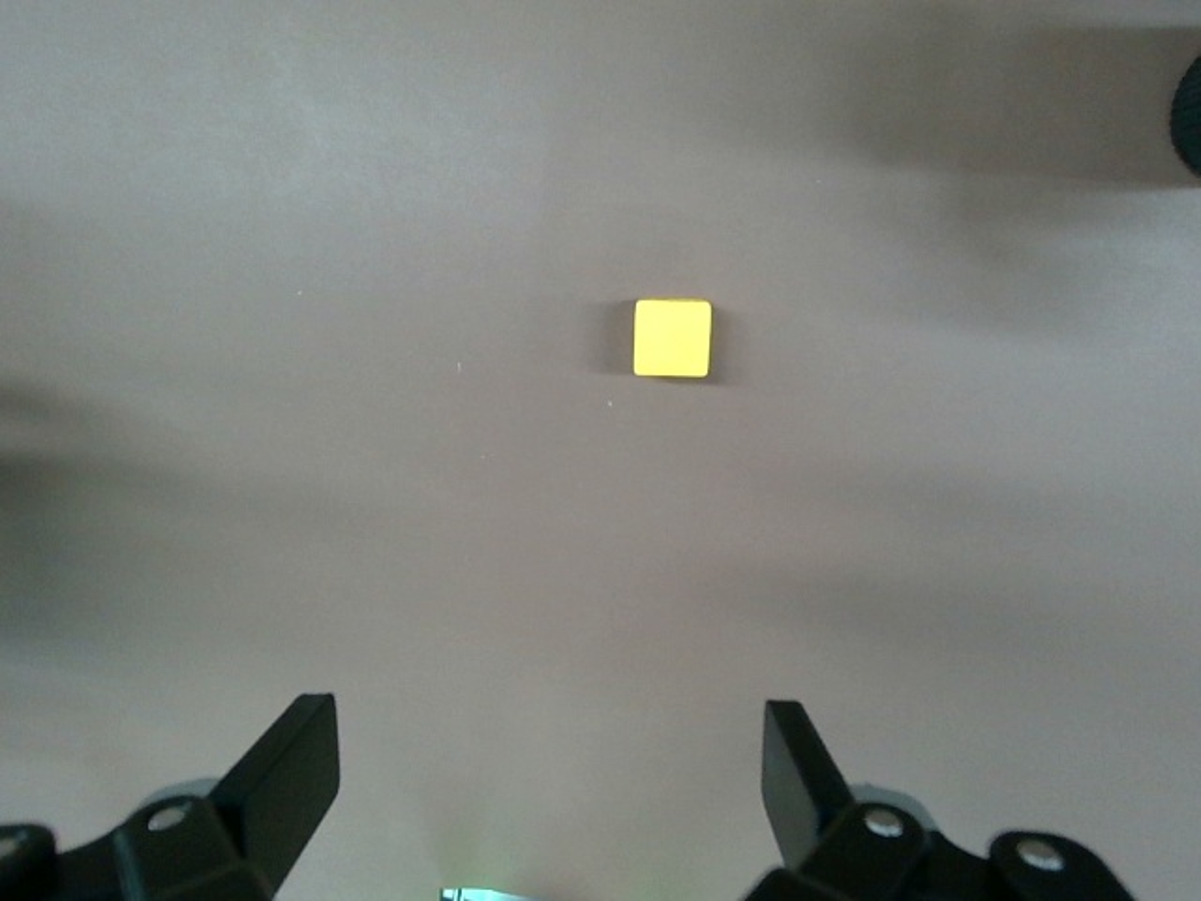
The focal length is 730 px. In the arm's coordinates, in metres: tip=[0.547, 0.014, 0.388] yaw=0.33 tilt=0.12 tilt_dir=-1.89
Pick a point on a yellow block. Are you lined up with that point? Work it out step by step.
Yellow block: at (672, 329)
Going straight down, the gripper lands at: (624, 421)
Offset right in the image ≈ 0.035 m
Offset up in the image ≈ 0.071 m
Image right, in the arm's axes = (cos(yaw), sin(yaw)) = (cos(0.33), sin(0.33)) = (0.946, 0.324)
Image up, in the arm's axes = (-sin(yaw), cos(yaw)) = (-0.324, 0.946)
Move = offset right * image right + offset up * image up = 0.035 * (0.946, 0.324) + 0.071 * (-0.324, 0.946) = (0.010, 0.079) m
Goal = tip + move = (0.547, 0.014) + (0.010, 0.079) = (0.557, 0.093) m
Length of the move = sqrt(0.010^2 + 0.079^2) = 0.080 m
Lined up (within 0.02 m)? 0.080 >= 0.02, so no
